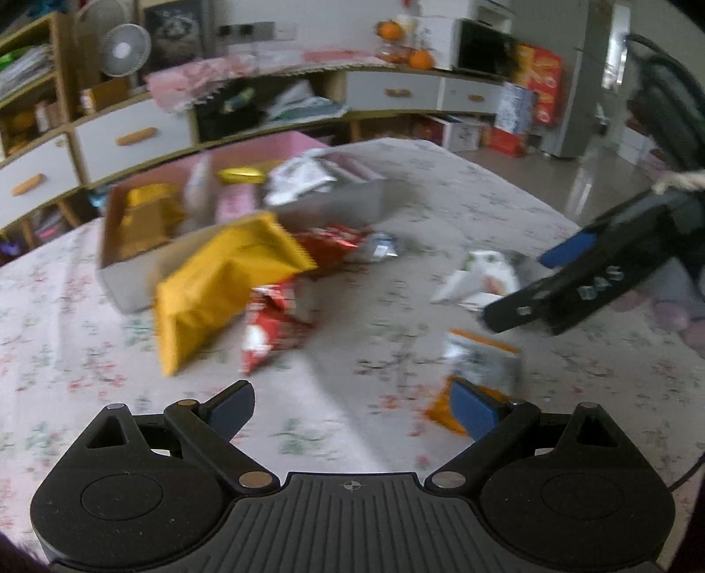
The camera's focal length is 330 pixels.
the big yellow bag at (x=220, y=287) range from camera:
18.4 cm
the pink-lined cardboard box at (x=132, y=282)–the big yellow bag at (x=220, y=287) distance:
8.3 cm
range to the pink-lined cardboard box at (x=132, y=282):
19.9 cm
